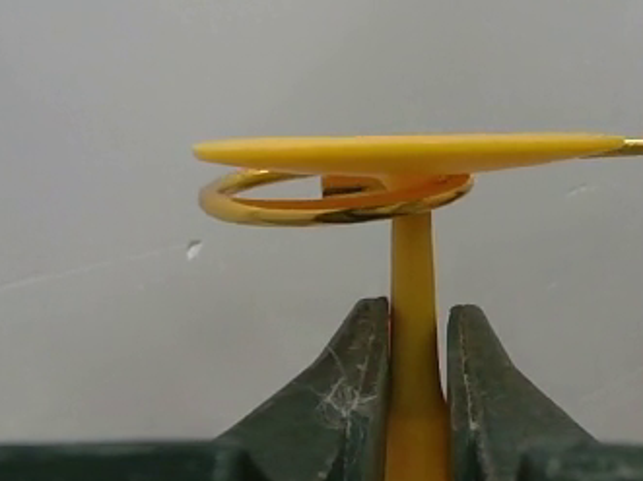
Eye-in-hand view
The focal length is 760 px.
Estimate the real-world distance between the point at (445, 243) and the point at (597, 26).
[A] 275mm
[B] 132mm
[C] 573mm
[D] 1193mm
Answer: B
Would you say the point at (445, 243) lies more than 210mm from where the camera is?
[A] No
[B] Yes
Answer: B
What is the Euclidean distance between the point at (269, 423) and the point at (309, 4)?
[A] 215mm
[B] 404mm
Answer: A
